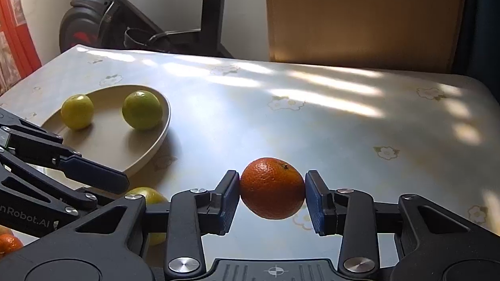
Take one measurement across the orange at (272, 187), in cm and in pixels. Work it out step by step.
Physical size: about 3.0 cm
Opposite edges: (272, 158), (272, 219)
Size in the image = 219 - 158 = 61 px
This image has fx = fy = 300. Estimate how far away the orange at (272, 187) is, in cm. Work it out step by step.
Distance from the camera = focal length * physical size / size in the image = 300 * 3.0 / 61 = 14.8 cm
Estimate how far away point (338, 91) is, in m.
0.390
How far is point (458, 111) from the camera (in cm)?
33.7
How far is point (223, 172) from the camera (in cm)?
28.0
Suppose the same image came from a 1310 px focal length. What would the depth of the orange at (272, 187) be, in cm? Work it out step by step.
Distance from the camera = focal length * physical size / size in the image = 1310 * 3.0 / 61 = 64.4 cm
